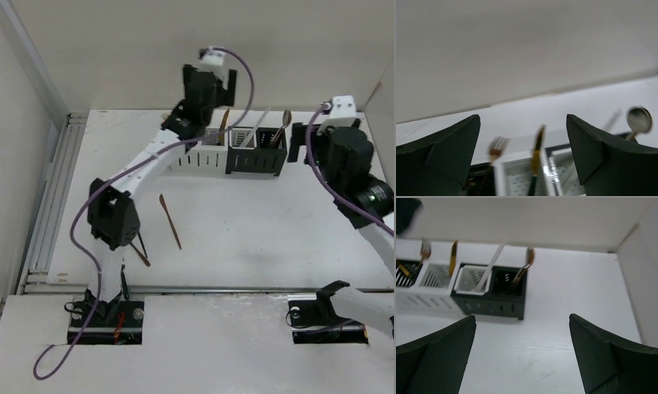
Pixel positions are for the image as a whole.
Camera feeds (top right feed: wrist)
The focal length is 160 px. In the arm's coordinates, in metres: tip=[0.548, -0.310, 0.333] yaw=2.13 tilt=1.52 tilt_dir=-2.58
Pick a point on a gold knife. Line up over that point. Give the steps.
Gold knife: pixel (537, 159)
Going straight down, the gripper lands at: (523, 178)
Gap right in the image ≈ 0.027 m
Gap up in the image ≈ 0.014 m
Image right, in the arm's axes = (cos(yaw), sin(yaw)) = (cos(2.13), sin(2.13)) = (-0.531, 0.848)
Image up, in the arm's axes = (-sin(yaw), cos(yaw)) = (-0.848, -0.531)
Move = gap right * image right + gap up * image up = 0.027 * (-0.531, 0.848) + 0.014 * (-0.848, -0.531) = (-0.026, 0.015) m
New position = tip + move = (0.548, -0.310) + (-0.026, 0.015) = (0.522, -0.295) m
Length of the move = sqrt((-0.026)^2 + 0.015^2) = 0.030 m
Lined up already (within 0.02 m)? 0.030 >= 0.02, so no
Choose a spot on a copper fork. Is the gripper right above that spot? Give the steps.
Copper fork: pixel (496, 147)
Going straight down, the gripper lands at: (523, 178)
Gap right in the image ≈ -0.047 m
Gap up in the image ≈ 0.025 m
Image right, in the arm's axes = (cos(yaw), sin(yaw)) = (cos(2.13), sin(2.13)) = (-0.531, 0.848)
Image up, in the arm's axes = (-sin(yaw), cos(yaw)) = (-0.848, -0.531)
Move = gap right * image right + gap up * image up = -0.047 * (-0.531, 0.848) + 0.025 * (-0.848, -0.531) = (0.004, -0.053) m
New position = tip + move = (0.548, -0.310) + (0.004, -0.053) = (0.552, -0.363) m
Length of the move = sqrt(0.004^2 + (-0.053)^2) = 0.053 m
Lined up (within 0.02 m)? 0.053 >= 0.02, so no
